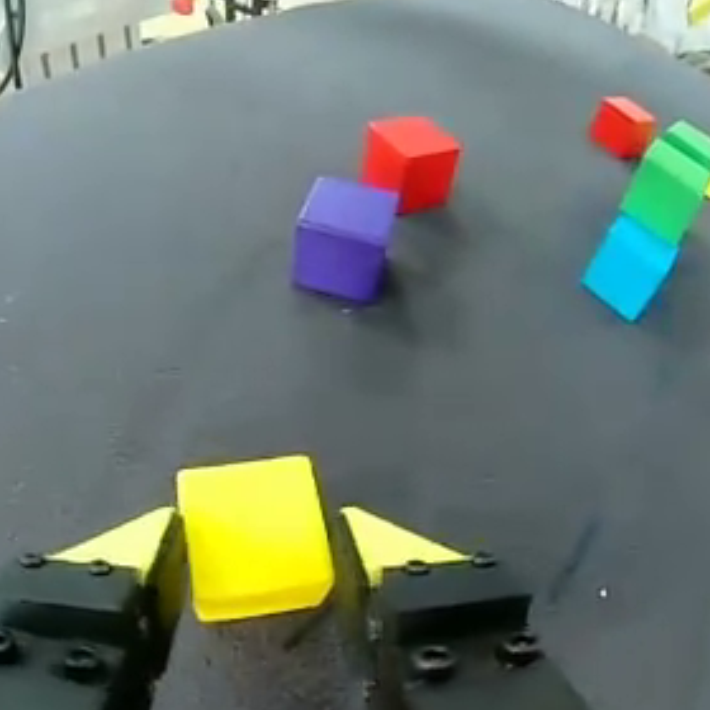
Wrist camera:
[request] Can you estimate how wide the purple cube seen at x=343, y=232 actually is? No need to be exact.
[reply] 29 mm
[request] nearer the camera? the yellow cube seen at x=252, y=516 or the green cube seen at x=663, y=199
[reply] the yellow cube
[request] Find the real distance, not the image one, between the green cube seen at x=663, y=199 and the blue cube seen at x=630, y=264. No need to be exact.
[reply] 31 mm
